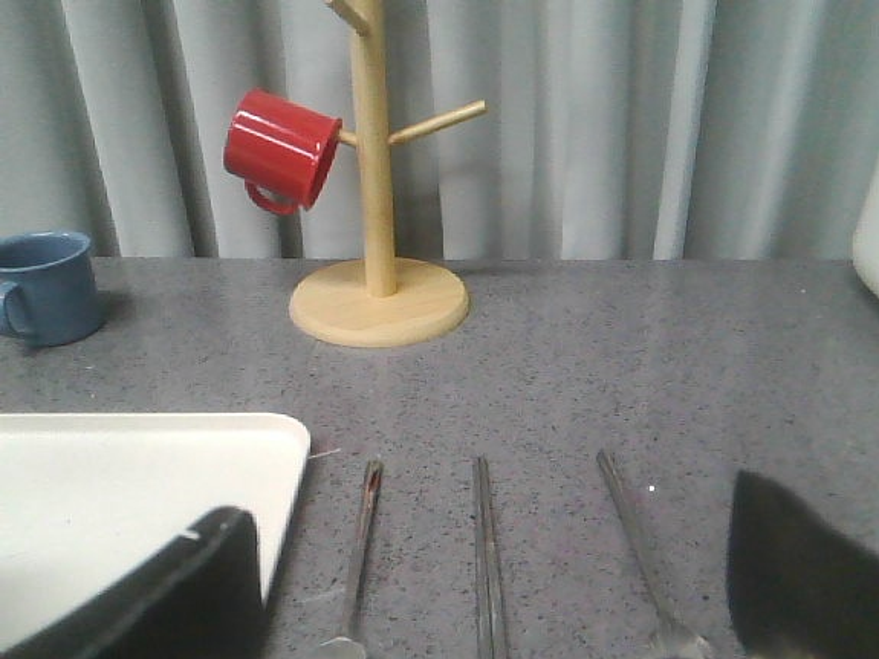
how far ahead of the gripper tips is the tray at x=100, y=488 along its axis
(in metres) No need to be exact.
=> 0.28 metres
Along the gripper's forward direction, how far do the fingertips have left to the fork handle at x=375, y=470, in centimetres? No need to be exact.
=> 30 centimetres
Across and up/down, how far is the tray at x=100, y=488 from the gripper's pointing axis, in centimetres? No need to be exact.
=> left: 22 centimetres and down: 15 centimetres
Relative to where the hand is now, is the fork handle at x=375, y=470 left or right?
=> left
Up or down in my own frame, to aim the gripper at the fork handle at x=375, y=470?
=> down
